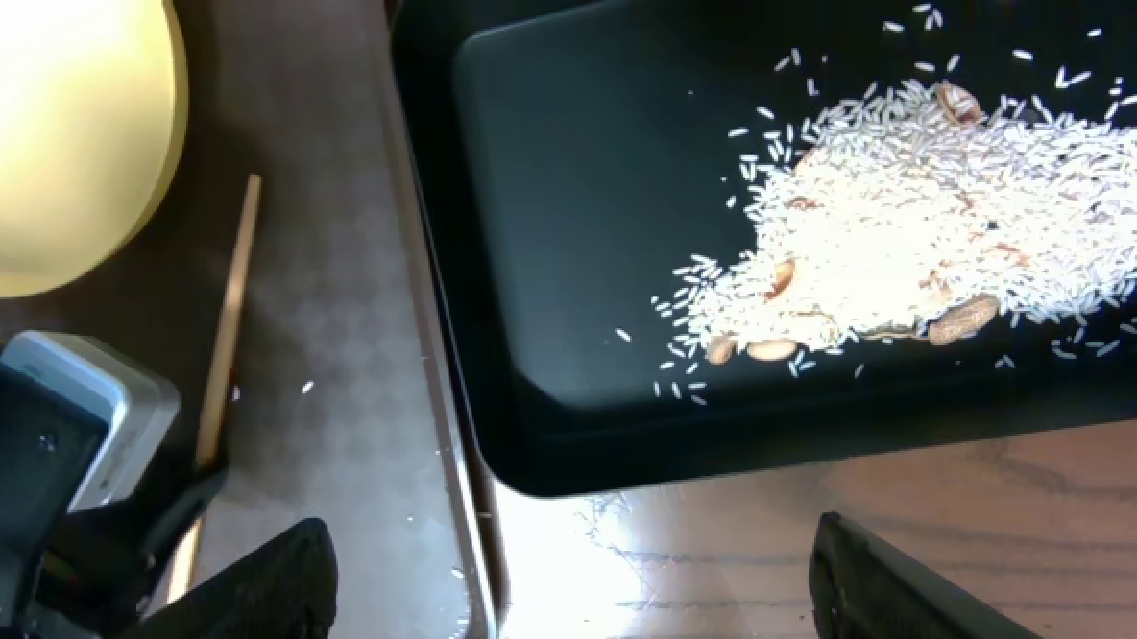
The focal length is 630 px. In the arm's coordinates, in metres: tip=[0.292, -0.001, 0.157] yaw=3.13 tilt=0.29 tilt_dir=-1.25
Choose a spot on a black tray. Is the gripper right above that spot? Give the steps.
Black tray: at (577, 98)
Where the gripper would land: (602, 366)
Error right in the picture ≈ -0.011 m
Error up in the picture ≈ 0.106 m
Picture right, in the arm's axes = (cos(yaw), sin(yaw)) = (cos(3.13), sin(3.13)) = (-1.000, 0.012)
Picture up, in the arm's axes = (-sin(yaw), cos(yaw)) = (-0.012, -1.000)
Move = error right * picture right + error up * picture up = -0.011 * (-1.000, 0.012) + 0.106 * (-0.012, -1.000) = (0.010, -0.106) m
Goal = tip + move = (0.292, -0.001) + (0.010, -0.106) = (0.302, -0.107) m
Distance to move = sqrt(0.010^2 + (-0.106)^2) = 0.106 m
Lined up (within 0.02 m)? 0.106 >= 0.02, so no
